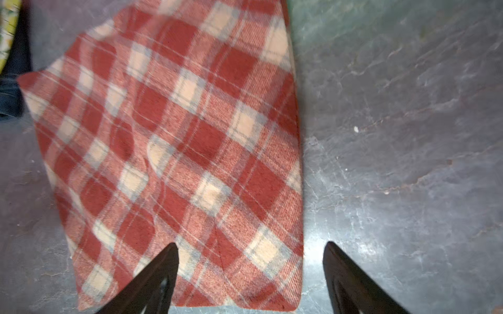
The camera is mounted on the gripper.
To land the fingertips on the cloth seen at 163,107, translate the gripper eleven centimetres to the left, three centimetres up and eighteen centimetres forward.
